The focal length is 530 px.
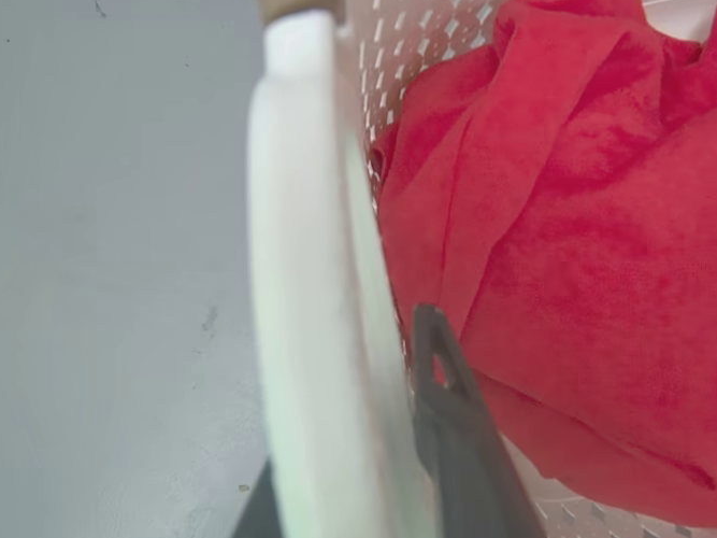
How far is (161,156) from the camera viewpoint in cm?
44.6

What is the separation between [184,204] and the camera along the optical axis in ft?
1.453

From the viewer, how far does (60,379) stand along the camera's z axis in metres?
0.443

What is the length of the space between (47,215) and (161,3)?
7.84 inches

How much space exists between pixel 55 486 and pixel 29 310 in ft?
0.479

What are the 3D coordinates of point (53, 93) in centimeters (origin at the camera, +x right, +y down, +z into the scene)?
(-25.2, -14.6, 45.6)

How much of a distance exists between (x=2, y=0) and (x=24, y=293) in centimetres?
24.9

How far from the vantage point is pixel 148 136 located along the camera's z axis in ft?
1.471

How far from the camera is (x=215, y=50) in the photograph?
1.470 feet

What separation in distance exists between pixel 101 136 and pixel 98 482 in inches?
11.16

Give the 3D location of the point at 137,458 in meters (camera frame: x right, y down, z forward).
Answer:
(-0.179, 0.154, 0.434)

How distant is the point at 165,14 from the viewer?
0.453m

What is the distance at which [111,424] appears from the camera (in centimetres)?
43.7

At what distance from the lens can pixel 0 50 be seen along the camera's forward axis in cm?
46.2

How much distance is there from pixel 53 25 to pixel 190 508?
416 mm

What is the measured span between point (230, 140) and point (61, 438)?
0.280 metres

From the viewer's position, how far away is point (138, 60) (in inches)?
17.81

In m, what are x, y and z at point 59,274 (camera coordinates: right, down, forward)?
(-0.243, 0.005, 0.448)
